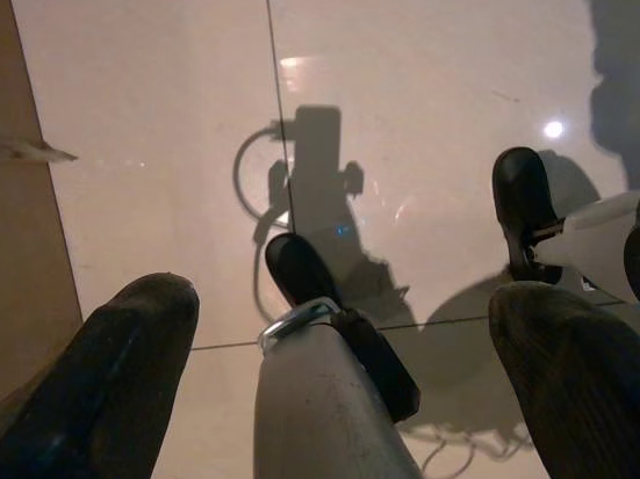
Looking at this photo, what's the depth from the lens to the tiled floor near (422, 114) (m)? 0.602 m
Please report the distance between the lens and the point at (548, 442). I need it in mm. 82 mm
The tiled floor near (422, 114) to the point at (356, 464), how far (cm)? 51.9 cm
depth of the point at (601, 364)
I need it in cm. 6.9 cm
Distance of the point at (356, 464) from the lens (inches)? 6.0 in
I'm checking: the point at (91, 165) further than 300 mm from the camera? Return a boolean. true
